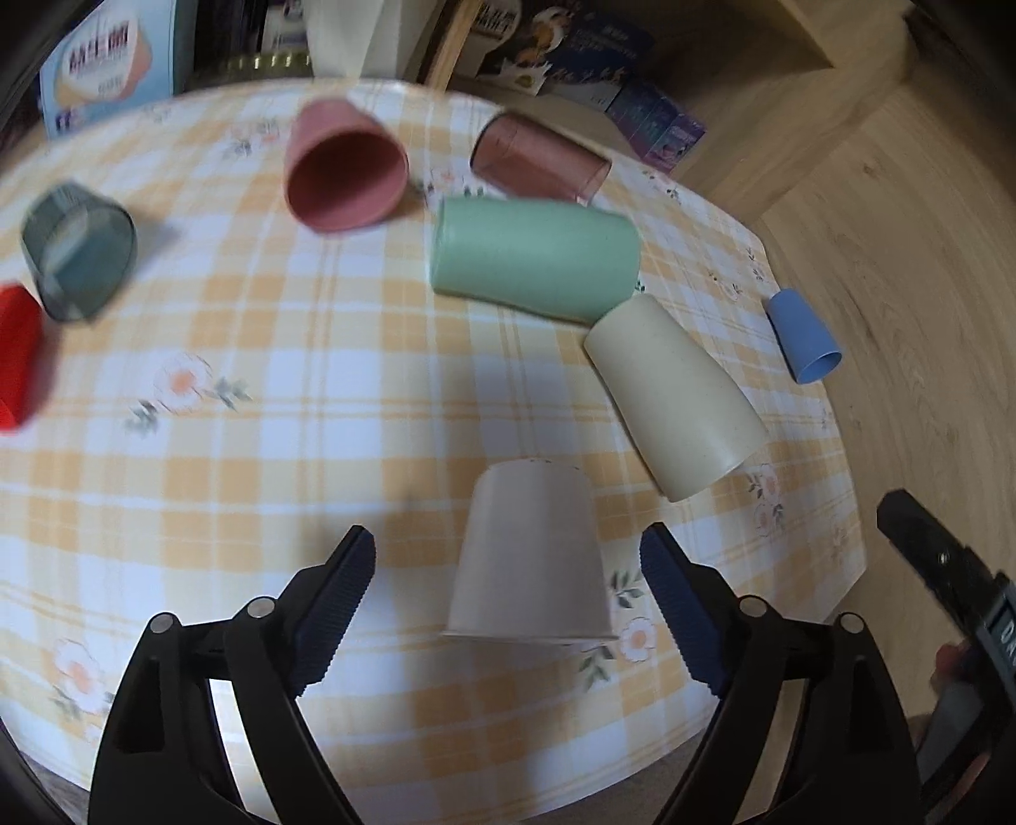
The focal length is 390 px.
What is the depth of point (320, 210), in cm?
19.7
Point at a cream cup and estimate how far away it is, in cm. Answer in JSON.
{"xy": [674, 394], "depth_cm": 18.4}
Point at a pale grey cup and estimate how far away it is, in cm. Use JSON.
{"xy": [531, 553], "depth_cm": 12.2}
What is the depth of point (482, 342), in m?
0.213
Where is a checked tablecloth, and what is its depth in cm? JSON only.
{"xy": [356, 407], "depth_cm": 17.2}
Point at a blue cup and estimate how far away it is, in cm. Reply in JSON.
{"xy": [804, 337], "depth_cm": 34.5}
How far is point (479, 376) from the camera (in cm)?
20.4
